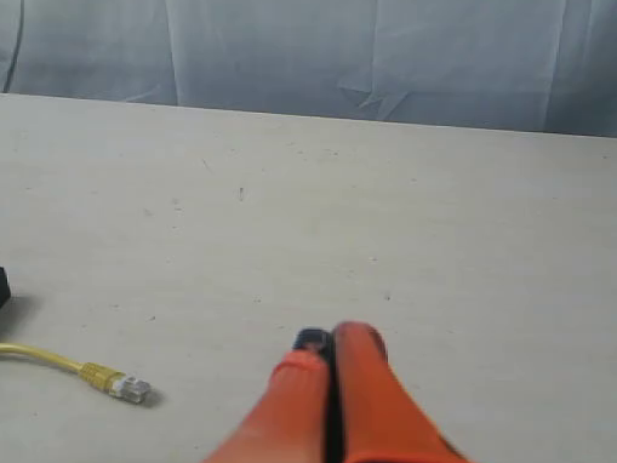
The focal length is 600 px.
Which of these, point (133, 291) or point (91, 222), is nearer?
point (133, 291)

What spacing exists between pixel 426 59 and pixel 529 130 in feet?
0.521

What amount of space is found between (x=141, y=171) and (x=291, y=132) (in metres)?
0.166

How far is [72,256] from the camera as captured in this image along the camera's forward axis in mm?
441

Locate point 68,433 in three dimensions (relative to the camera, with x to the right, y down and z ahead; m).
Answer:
(-0.122, 0.103, 0.319)

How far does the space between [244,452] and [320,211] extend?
0.438 m

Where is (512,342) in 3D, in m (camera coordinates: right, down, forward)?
(0.132, 0.072, 0.386)

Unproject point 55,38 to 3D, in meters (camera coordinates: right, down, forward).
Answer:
(-0.299, -0.229, 0.721)

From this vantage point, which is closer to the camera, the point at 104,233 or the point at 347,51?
the point at 104,233

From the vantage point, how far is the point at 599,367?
370mm

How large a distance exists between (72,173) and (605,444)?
1.516 feet

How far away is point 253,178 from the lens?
552mm

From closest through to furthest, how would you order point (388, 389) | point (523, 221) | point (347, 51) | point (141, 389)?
point (388, 389), point (141, 389), point (523, 221), point (347, 51)

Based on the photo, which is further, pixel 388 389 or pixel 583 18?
pixel 583 18

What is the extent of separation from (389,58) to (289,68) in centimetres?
12.0

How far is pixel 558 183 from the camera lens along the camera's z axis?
568mm

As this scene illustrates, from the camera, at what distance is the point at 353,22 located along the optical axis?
0.675 m

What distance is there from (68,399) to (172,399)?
55mm

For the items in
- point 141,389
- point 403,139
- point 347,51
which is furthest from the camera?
point 347,51

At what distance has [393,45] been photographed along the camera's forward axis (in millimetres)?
685

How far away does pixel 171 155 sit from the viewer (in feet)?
1.905

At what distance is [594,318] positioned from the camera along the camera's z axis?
0.408 meters

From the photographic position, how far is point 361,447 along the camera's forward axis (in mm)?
76
